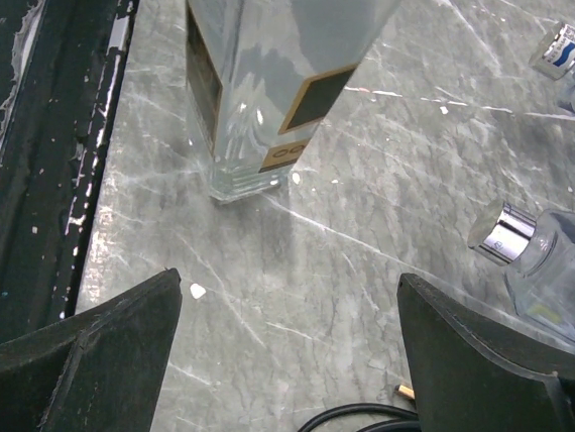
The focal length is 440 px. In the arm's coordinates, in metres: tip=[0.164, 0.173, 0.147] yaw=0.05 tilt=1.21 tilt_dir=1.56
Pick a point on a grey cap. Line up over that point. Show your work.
Grey cap: at (504, 226)
Going straight down, the gripper lands at: (260, 330)
Error right in the image ≈ 0.127 m
Error up in the image ≈ 0.049 m
Image right, in the arm's axes = (cos(yaw), sin(yaw)) = (cos(0.05), sin(0.05)) = (0.999, 0.050)
Image up, in the arm's axes = (-sin(yaw), cos(yaw)) = (-0.050, 0.999)
Move = error right × image right + error up × image up = 0.127 × (0.999, 0.050) + 0.049 × (-0.050, 0.999) = (0.124, 0.055) m
New position = tip + move = (0.164, 0.173) + (0.124, 0.055) = (0.288, 0.228) m
Length of the move = √(0.124² + 0.055²) = 0.136 m
Lined up before moving (within 0.02 m)? 0.136 ≥ 0.02, so no
